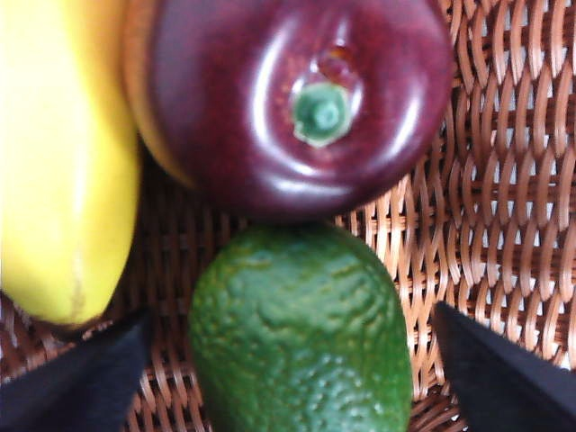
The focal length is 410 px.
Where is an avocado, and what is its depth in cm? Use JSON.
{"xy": [302, 333], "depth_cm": 8.8}
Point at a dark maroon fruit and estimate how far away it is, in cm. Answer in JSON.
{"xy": [297, 100], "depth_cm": 7.8}
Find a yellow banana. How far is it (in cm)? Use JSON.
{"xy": [64, 153], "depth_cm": 8.9}
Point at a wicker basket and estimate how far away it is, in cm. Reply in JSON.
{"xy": [504, 180], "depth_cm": 13.1}
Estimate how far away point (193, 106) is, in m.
0.077
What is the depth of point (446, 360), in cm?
11.1
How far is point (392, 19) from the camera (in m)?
0.078
